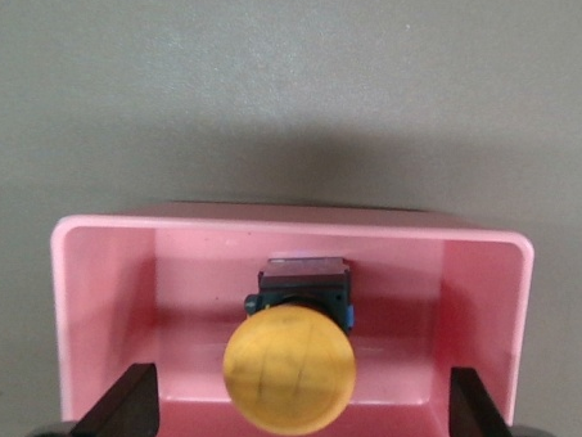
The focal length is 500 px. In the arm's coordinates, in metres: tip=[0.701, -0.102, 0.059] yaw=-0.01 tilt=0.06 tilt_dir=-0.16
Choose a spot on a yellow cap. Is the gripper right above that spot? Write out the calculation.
Yellow cap: pixel (289, 370)
Going straight down, the gripper lands at: (308, 379)
Error right in the image ≈ -0.005 m
Error up in the image ≈ 0.015 m
Image right, in the arm's axes = (cos(yaw), sin(yaw)) = (cos(-0.01), sin(-0.01)) = (1.000, -0.010)
Image up, in the arm's axes = (-sin(yaw), cos(yaw)) = (0.010, 1.000)
Move = error right * image right + error up * image up = -0.005 * (1.000, -0.010) + 0.015 * (0.010, 1.000) = (-0.005, 0.015) m
Goal = tip + move = (0.701, -0.102) + (-0.005, 0.015) = (0.696, -0.087) m
Length of the move = sqrt((-0.005)^2 + 0.015^2) = 0.016 m
Lined up (within 0.02 m)? 0.016 < 0.02, so yes
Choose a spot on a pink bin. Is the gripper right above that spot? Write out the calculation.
Pink bin: pixel (294, 224)
Going straight down, the gripper lands at: (308, 379)
Error right in the image ≈ -0.004 m
Error up in the image ≈ 0.053 m
Image right, in the arm's axes = (cos(yaw), sin(yaw)) = (cos(-0.01), sin(-0.01)) = (1.000, -0.010)
Image up, in the arm's axes = (-sin(yaw), cos(yaw)) = (0.010, 1.000)
Move = error right * image right + error up * image up = -0.004 * (1.000, -0.010) + 0.053 * (0.010, 1.000) = (-0.003, 0.053) m
Goal = tip + move = (0.701, -0.102) + (-0.003, 0.053) = (0.698, -0.049) m
Length of the move = sqrt((-0.003)^2 + 0.053^2) = 0.053 m
Lined up (within 0.02 m)? 0.053 >= 0.02, so no
